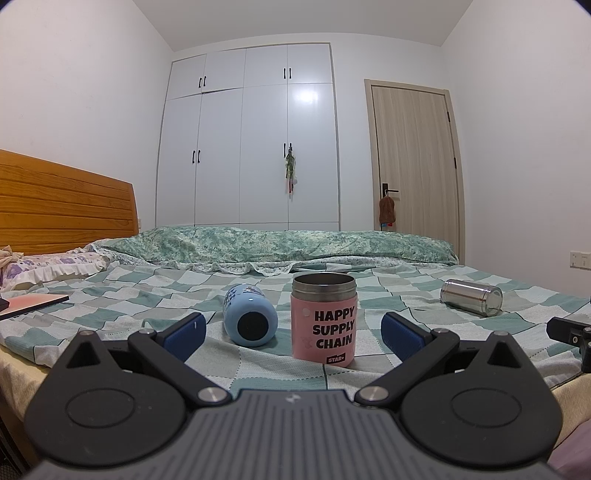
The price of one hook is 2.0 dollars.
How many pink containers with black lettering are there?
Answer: Just one
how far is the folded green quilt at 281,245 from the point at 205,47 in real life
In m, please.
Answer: 2.633
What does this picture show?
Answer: A robot gripper faces a bed in a white-walled room, with a few cups or containers lying or standing on the bedding.
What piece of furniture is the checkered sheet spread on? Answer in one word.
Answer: Bed
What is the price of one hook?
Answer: One hook costs 2.0 dollars.
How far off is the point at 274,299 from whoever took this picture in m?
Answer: 0.683
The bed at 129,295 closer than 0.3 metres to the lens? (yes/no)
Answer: No.
